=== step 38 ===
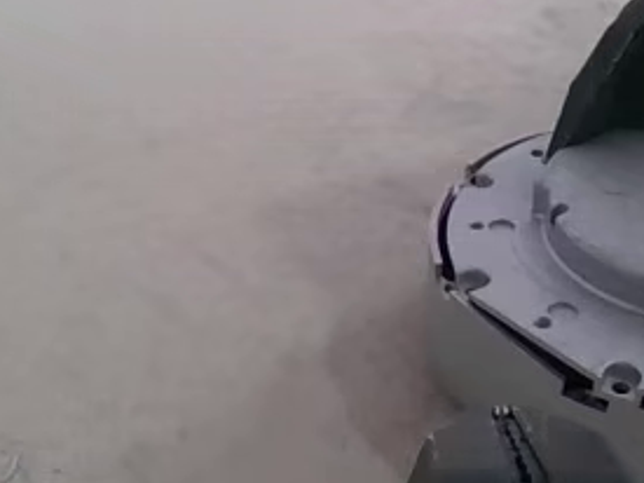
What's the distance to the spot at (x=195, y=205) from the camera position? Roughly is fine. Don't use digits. Twenty-three centimetres.
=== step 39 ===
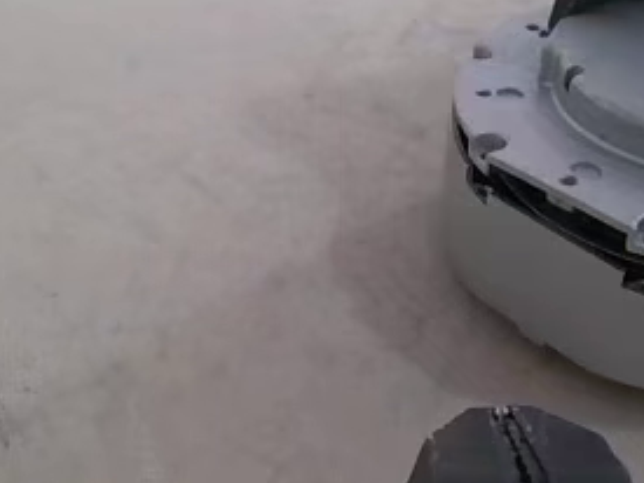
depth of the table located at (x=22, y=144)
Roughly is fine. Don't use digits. Twenty-one centimetres.
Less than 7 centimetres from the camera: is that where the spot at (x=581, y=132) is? No.
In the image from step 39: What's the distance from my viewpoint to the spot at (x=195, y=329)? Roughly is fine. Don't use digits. Seventeen centimetres.
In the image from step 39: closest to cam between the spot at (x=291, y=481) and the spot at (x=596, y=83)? The spot at (x=291, y=481).
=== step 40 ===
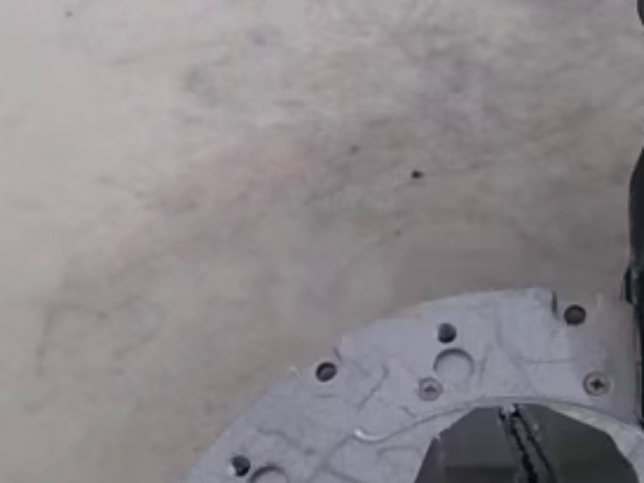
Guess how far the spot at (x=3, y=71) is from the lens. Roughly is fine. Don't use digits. Twenty-three centimetres.
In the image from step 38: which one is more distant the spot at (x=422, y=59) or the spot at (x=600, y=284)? The spot at (x=422, y=59).
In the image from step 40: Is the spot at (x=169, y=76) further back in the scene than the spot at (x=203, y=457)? Yes.
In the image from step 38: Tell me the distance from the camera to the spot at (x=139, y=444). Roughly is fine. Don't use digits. Seventeen centimetres.
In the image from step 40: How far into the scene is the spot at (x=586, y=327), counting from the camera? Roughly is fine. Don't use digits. Thirteen centimetres.
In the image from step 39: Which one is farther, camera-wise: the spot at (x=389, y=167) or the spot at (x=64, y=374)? The spot at (x=389, y=167).
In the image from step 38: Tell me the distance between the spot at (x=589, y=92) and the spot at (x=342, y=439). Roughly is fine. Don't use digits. Nine centimetres.
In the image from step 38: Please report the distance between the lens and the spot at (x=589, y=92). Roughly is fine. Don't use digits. Twenty centimetres.
